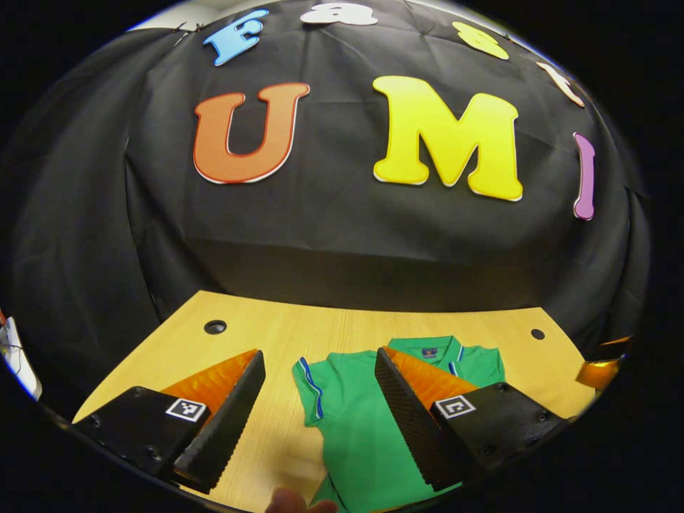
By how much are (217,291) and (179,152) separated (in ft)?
1.572

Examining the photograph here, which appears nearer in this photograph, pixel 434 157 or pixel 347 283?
pixel 434 157

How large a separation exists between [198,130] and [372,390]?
80.1 centimetres

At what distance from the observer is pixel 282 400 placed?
0.291 m

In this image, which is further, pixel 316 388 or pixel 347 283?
pixel 347 283

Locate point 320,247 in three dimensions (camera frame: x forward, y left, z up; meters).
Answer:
(0.511, 0.047, 0.023)

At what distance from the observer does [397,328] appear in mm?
501

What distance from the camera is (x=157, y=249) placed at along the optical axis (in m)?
0.542

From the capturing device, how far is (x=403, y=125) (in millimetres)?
410

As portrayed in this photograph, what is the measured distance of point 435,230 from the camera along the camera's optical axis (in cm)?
47.0

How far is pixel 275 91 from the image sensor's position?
414mm

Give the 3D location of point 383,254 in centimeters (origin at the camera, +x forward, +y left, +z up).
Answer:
(50.6, -9.4, 0.6)

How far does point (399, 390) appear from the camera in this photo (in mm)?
97

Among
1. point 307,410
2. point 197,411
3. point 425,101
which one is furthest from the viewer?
point 425,101

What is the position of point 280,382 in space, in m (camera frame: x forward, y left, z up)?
(0.327, 0.102, -0.248)

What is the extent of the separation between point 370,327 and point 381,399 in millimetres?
216

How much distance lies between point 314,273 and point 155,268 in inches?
21.43

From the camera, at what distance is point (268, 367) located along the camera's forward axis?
1.182 ft

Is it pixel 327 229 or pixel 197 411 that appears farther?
pixel 327 229

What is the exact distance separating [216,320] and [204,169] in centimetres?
43.5

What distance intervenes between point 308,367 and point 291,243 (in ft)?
1.006

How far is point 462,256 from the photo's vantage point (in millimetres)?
491

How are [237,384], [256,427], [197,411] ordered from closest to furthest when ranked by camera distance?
[197,411], [237,384], [256,427]
